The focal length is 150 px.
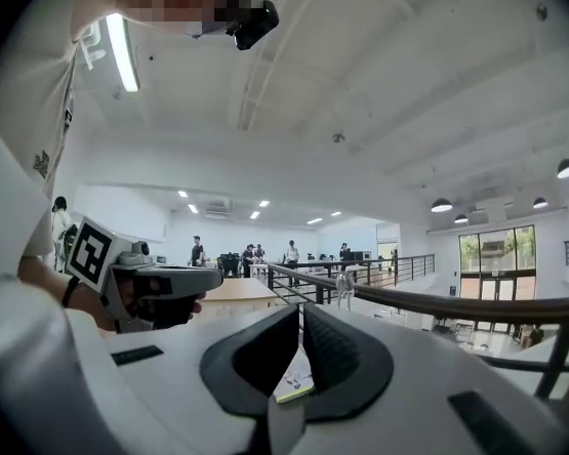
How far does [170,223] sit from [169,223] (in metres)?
0.042

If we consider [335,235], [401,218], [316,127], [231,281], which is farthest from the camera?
[335,235]

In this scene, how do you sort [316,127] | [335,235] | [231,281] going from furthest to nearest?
[335,235]
[316,127]
[231,281]

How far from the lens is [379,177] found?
3780 millimetres

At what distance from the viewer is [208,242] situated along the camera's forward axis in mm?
6027

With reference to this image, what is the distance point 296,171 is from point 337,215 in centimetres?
278.6

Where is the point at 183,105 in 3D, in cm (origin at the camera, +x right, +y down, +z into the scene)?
(-172.4, -199.9, 195.7)

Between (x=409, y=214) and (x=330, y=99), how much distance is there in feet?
14.772

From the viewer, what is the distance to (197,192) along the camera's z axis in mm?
2432

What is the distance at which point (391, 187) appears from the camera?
3949 millimetres

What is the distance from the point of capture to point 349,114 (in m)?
2.261

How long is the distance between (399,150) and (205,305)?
4.522m

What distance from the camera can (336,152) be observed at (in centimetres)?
331.0

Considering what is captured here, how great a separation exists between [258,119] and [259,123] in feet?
0.357

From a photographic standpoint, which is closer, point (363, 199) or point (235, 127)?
point (235, 127)

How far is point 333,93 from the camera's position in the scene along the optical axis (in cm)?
190.3

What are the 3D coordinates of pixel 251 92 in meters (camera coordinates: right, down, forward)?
(-0.535, -1.996, 1.879)

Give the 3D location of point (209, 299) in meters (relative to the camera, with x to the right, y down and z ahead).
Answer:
(-0.739, 0.695, 1.372)

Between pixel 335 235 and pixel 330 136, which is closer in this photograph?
pixel 330 136

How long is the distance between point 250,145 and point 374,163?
3111 mm

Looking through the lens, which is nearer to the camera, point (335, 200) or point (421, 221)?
point (335, 200)

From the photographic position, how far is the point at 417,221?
14.674 ft

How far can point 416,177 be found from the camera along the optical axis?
3542 mm
